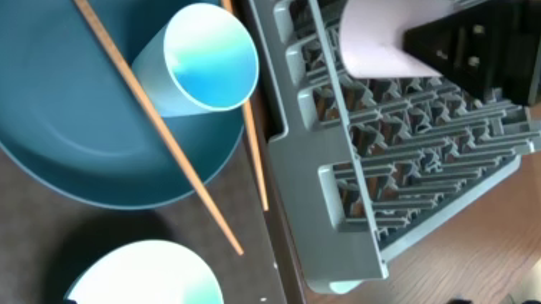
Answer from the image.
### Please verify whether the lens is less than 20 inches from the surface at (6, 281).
yes

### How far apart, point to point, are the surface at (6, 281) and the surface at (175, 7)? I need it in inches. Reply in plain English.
Somewhere around 9 inches.

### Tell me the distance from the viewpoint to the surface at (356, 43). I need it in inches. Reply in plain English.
Approximately 14 inches.

